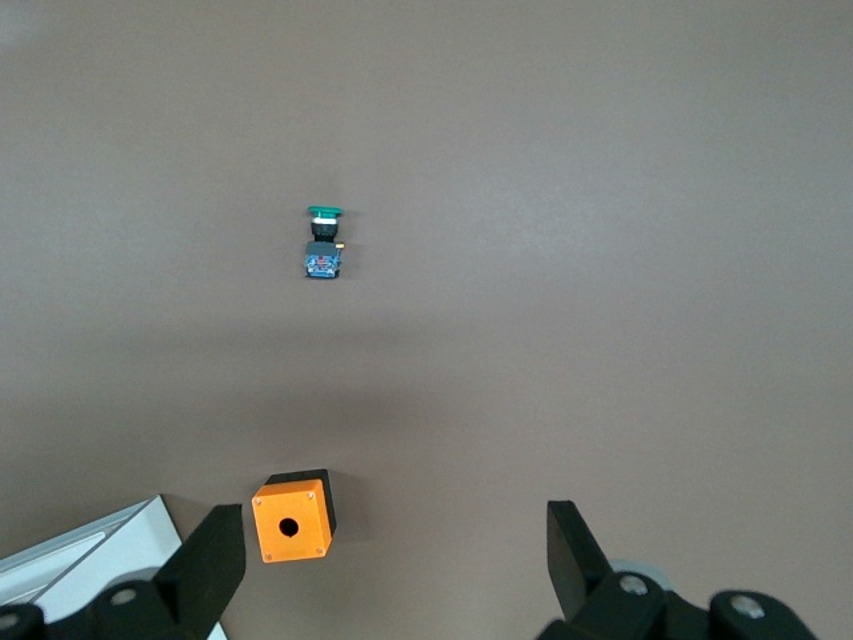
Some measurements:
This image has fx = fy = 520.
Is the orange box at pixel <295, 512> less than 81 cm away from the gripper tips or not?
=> yes
